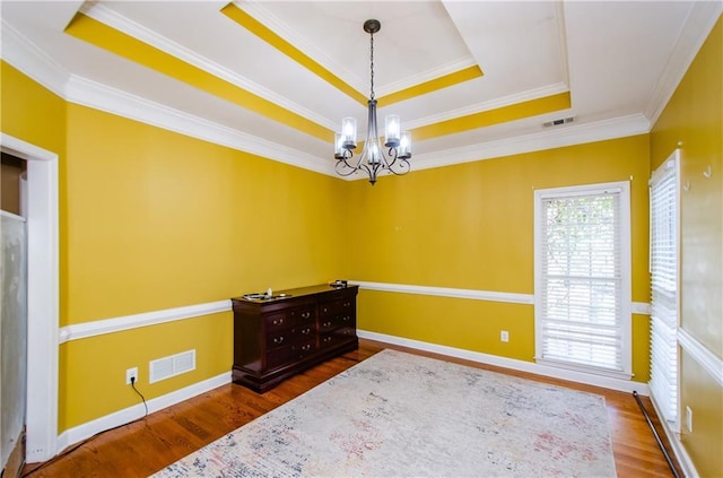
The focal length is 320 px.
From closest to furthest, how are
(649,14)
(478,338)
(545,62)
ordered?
(649,14)
(545,62)
(478,338)

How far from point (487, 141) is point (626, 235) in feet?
5.61

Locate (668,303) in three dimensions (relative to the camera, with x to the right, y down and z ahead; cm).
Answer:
(231, 49, 244)

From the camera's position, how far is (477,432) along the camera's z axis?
252 centimetres

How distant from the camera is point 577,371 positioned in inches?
136

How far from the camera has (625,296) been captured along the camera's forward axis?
127 inches

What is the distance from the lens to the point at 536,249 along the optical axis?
3.66 metres

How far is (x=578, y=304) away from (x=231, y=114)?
4.02m

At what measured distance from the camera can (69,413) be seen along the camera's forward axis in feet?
7.79

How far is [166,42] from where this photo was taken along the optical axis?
7.50 ft

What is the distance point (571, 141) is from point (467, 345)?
2.64 m

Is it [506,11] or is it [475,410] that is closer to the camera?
[506,11]

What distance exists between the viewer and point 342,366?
153 inches

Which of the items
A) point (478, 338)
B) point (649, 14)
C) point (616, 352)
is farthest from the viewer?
point (478, 338)

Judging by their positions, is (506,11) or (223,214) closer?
(506,11)

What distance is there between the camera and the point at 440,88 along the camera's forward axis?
9.83ft

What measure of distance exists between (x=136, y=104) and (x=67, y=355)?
6.65 ft

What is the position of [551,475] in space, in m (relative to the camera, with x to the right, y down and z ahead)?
(1.20, 1.49, 2.05)

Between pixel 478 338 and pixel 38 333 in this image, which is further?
pixel 478 338

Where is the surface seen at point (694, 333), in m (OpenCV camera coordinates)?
(1.95, 0.56, 1.91)

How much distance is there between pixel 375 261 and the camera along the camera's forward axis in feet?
16.2

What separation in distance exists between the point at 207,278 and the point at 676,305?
12.6 feet

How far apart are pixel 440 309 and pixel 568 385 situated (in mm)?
1581
